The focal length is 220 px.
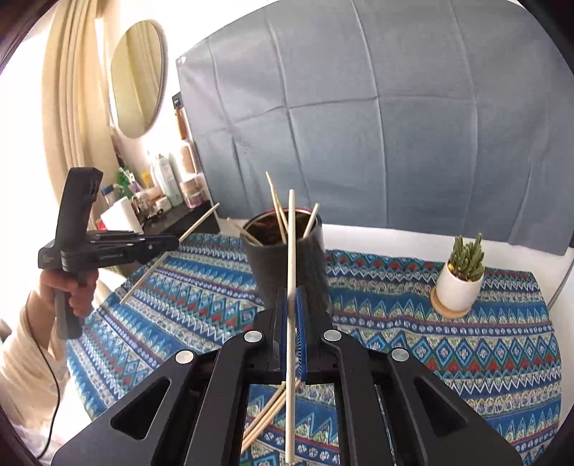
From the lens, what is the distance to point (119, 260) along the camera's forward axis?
0.17 m

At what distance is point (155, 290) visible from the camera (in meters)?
0.47

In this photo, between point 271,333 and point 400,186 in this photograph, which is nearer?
point 271,333

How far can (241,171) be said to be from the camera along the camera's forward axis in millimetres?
624

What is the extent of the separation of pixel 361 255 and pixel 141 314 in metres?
0.51

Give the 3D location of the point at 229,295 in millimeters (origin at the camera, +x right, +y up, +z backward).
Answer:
(-113, -114, -422)

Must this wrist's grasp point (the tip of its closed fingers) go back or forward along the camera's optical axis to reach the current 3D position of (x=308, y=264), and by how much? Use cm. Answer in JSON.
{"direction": "forward", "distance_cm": 13.7}

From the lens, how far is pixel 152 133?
2.383 feet

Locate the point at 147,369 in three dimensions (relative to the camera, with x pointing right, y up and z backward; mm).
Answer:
(-241, -228, -279)

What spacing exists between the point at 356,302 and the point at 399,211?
24.6 cm

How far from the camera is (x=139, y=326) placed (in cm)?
37.0

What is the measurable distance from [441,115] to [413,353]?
42.1 cm

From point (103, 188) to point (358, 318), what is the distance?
116.1cm

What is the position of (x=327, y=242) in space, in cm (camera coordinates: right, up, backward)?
(11.4, -1.2, -60.6)

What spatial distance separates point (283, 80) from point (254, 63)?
0.326 ft

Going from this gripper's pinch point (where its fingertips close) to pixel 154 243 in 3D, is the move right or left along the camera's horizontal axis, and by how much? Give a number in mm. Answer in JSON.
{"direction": "left", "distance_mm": 153}

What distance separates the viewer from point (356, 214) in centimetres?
51.7

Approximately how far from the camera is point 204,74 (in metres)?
0.48

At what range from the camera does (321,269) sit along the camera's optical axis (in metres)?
0.29

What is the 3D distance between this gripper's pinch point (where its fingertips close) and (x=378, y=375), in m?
0.08

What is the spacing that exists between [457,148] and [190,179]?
78.9cm

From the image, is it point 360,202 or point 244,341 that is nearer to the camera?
point 244,341

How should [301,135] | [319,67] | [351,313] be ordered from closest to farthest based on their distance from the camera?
[351,313], [319,67], [301,135]

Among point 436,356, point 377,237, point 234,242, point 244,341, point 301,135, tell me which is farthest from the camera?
point 234,242

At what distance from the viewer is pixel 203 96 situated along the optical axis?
1.748 feet

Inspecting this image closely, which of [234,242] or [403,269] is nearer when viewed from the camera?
[403,269]

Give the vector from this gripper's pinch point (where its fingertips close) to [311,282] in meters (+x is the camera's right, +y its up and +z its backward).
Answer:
(0.032, -0.020, -0.152)
